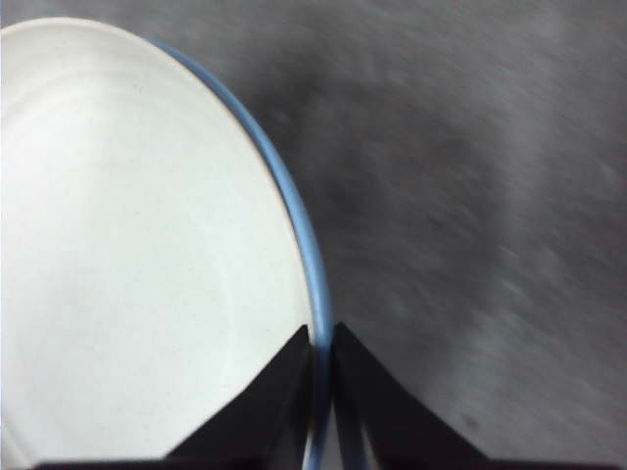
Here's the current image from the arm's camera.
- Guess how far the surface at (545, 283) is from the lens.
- 19.1 cm
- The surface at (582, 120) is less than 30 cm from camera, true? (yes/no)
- Yes
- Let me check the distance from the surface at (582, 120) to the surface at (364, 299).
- 12.8 cm
